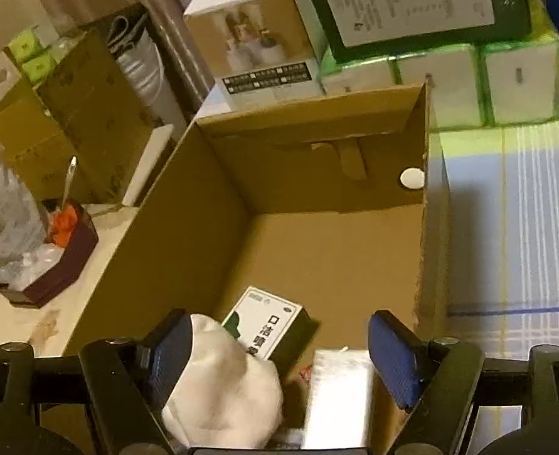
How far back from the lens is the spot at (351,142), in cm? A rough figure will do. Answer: About 38 centimetres.
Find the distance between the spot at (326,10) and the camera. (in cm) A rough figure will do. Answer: It's about 41 centimetres away.
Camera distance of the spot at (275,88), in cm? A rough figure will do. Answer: Approximately 53 centimetres.
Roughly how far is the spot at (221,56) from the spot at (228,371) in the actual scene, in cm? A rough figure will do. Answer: I get 37 centimetres.
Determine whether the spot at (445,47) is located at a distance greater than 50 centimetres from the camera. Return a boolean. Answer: False
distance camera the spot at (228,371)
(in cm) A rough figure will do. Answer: I'd say 30 centimetres.
